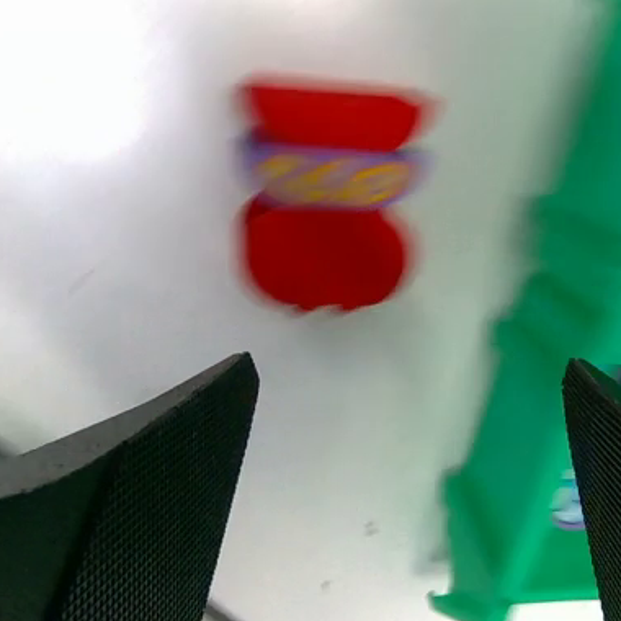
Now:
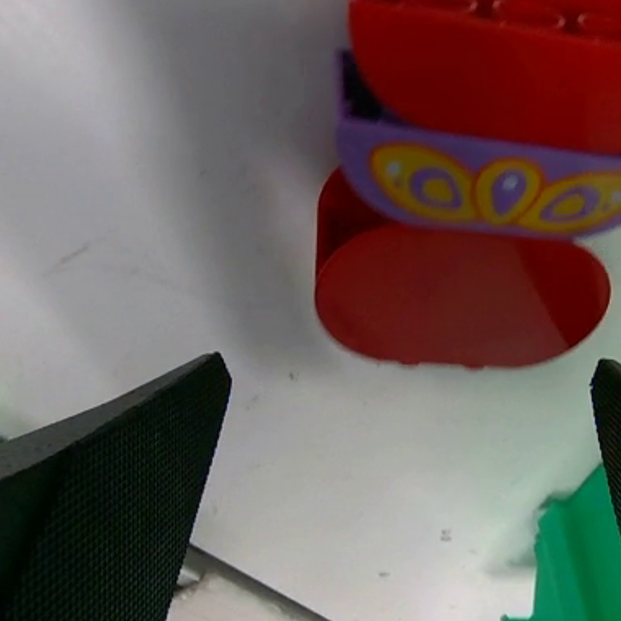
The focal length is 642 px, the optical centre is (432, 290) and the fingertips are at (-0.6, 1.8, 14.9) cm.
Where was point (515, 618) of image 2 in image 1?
[442, 594]
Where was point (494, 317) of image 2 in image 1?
[342, 268]
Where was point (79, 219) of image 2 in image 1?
[89, 251]
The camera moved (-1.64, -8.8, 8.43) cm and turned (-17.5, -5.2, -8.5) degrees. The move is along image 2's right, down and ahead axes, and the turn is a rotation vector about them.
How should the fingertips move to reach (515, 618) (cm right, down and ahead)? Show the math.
Match in image 1: (442, 594)
Lens distortion: small
Corrected for the turn = (442, 594) rotated by (17.5, 5.2, 8.5) degrees = (470, 382)
Shift in y = 382 - 618 = -236 px
Pixels from centre = 382 - 290 = 92 px
Depth = (focal length * move down - pixels from centre * move ahead) / shift = (642 * (-8.8) - 92 * 8.43) / (-236) = (-5649.6 - 775.56) / (-236) = -6425.16 / (-236) = 27.2 cm
Right of the camera = (x - centre x) * depth / focal length = (515 - 432) * 27.2 / 642 = 3.5 cm
Down from the camera = (y - centre y) * depth / focal length = (618 - 290) * 27.2 / 642 = 13.9 cm
Offset = (right, down, depth) - fingertips = (3.5, 13.9, 27.2) - (-0.6, 1.8, 14.9) = (4.1, 12.1, 12.3) cm
Between the fingers? no
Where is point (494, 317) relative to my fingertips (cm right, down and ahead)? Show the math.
Match in image 1: (342, 268)
Lens distortion: small
Corrected for the turn = (342, 268) rotated by (17.5, 5.2, 8.5) degrees = (417, 55)
Shift in y = 55 - 317 = -262 px
Pixels from centre = 55 - 290 = -235 px
Depth = (focal length * move down - pixels from centre * move ahead) / shift = (642 * (-8.8) - (-235) * 8.43) / (-262) = (-5649.6 - (-1981.05)) / (-262) = -3668.55 / (-262) = 14.0 cm
Right of the camera = (x - centre x) * depth / focal length = (494 - 432) * 14.0 / 642 = 1.4 cm
Down from the camera = (y - centre y) * depth / focal length = (317 - 290) * 14.0 / 642 = 0.6 cm
Offset = (right, down, depth) - fingertips = (1.4, 0.6, 14.0) - (-0.6, 1.8, 14.9) = (2.0, -1.2, -0.9) cm
Between the fingers? maybe
